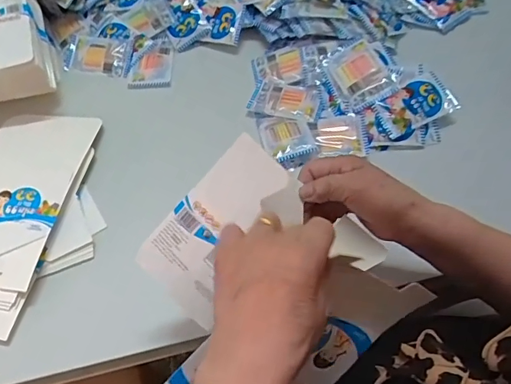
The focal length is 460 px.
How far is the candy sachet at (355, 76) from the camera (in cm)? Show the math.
Edge pixels: (326, 93), (389, 53)
Physical size: about 10.1 cm
Apparent size = sqrt((389 - 326)^2 + (93 - 53)^2) = 75 px
Depth = focal length * physical size / apparent size = 460 * 10.1 / 75 = 61.9 cm
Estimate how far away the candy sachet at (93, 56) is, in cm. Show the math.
Edge pixels: (63, 53), (130, 60)
Physical size: about 10.4 cm
Apparent size = sqrt((130 - 63)^2 + (60 - 53)^2) = 67 px
Depth = focal length * physical size / apparent size = 460 * 10.4 / 67 = 71.4 cm
